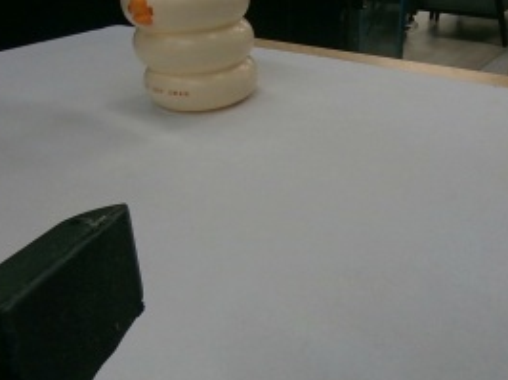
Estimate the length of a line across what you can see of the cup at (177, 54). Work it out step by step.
Actual size: about 9.2 cm
Opposite edges: (136, 54), (249, 54)
Size in the image = 249 - 136 = 113 px
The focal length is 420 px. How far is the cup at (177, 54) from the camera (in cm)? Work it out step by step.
Distance from the camera = focal length * actual size / size in the image = 420 * 9.2 / 113 = 34.2 cm
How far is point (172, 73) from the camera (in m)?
0.340
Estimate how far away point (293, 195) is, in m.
0.252
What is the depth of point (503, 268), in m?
0.194
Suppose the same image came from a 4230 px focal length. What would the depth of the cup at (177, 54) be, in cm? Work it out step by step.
Distance from the camera = focal length * actual size / size in the image = 4230 * 9.2 / 113 = 344.4 cm
